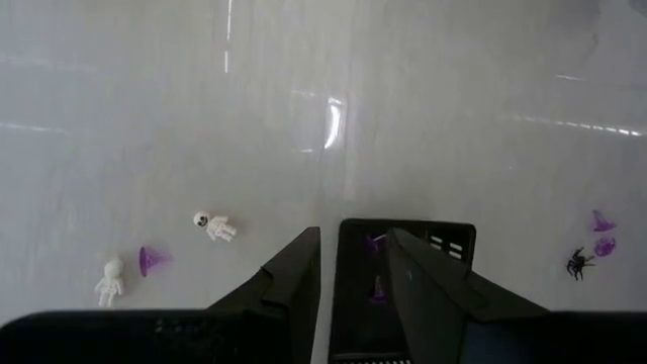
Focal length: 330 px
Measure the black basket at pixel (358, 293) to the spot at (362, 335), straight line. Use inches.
1.6 inches.
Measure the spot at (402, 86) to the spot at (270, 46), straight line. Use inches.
4.7 inches.
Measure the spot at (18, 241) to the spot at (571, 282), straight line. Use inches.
20.1 inches.
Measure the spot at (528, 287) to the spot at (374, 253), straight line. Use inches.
7.0 inches.
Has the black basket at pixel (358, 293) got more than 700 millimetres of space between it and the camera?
No.
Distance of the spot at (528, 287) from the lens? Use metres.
0.339 metres.
